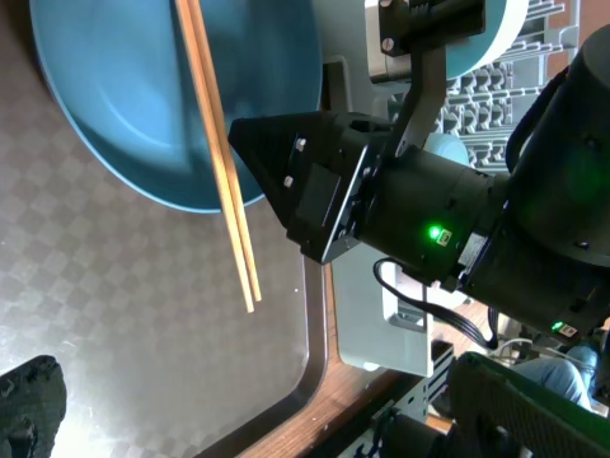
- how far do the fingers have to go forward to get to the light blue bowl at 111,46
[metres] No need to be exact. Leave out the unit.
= 0.21
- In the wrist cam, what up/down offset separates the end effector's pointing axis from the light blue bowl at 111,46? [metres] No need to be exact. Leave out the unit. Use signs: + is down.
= -0.06
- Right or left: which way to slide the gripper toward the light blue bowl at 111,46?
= left
